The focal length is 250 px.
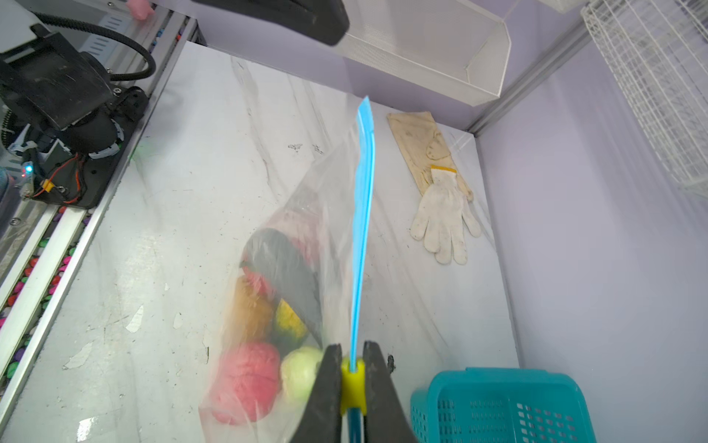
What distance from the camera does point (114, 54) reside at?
0.431 meters

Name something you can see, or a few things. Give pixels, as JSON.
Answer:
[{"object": "zipper", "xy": [364, 214]}]

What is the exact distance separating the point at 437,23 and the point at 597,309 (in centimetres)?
53.5

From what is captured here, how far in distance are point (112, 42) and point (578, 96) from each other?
0.867 metres

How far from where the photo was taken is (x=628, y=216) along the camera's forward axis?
15.08 inches

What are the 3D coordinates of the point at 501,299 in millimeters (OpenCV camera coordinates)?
(312, 164, 510)

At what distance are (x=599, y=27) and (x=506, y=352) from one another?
48.9cm

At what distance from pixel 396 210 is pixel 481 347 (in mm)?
281

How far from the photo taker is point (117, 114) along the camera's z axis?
1.276ft

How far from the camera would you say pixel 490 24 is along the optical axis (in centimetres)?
46.2

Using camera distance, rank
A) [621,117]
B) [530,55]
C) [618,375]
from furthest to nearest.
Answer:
[530,55] → [621,117] → [618,375]

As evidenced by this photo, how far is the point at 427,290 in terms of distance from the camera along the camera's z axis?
0.463 metres

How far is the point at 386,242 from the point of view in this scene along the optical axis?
0.471m

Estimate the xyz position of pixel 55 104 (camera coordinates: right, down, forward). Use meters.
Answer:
(-0.314, -0.109, 0.265)

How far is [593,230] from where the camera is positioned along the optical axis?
16.58 inches

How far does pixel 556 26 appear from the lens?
1.602 feet

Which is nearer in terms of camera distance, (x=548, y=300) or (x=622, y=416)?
(x=622, y=416)

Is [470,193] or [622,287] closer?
[622,287]
